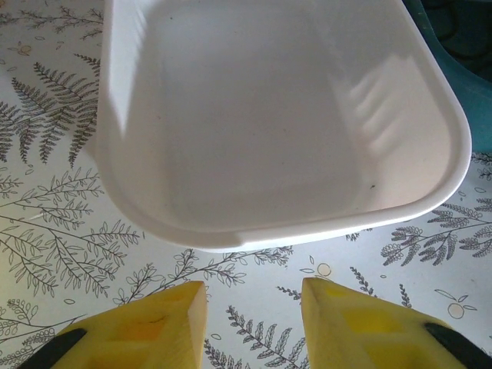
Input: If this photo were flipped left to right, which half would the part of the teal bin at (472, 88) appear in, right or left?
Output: Left.
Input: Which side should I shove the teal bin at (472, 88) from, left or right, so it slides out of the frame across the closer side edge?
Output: Left.
